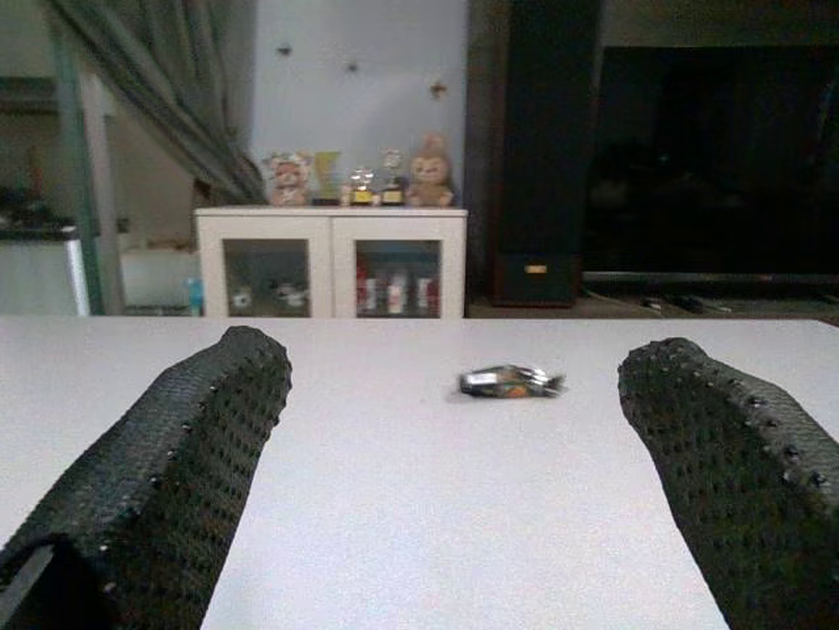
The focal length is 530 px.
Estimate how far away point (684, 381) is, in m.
0.087
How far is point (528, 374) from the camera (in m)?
0.614
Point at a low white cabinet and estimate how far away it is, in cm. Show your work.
Position in the image: (331, 260)
Opposite edges: (200, 262), (465, 263)
Apparent span = sqrt((465 - 200)^2 + (263 - 262)^2) = 265 px
Real span ≈ 66.8 cm
Depth = focal length * real span / apparent span = 530 * 66.8 / 265 = 133.6 cm
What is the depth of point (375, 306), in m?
1.421
